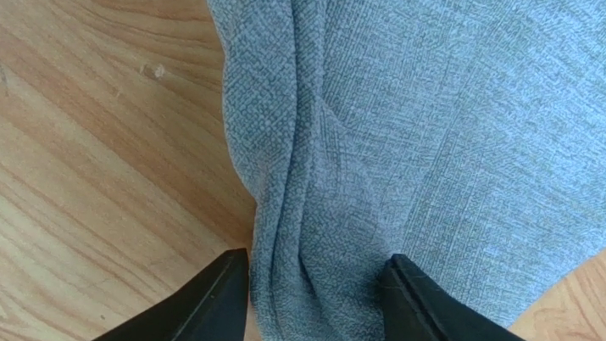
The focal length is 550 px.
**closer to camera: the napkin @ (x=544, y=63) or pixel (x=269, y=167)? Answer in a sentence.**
I'd say pixel (x=269, y=167).

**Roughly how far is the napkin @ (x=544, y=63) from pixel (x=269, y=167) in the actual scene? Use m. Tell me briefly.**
Around 0.096 m.

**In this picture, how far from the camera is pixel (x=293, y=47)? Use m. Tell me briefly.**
Looks like 0.125 m.

